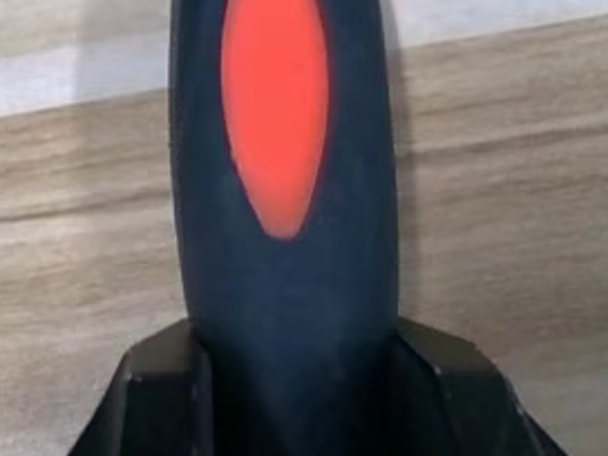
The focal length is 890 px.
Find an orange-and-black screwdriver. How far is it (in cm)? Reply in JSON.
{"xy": [287, 300], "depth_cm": 9.0}
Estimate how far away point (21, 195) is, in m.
0.129
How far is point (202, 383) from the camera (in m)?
0.081
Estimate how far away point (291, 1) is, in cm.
9.8
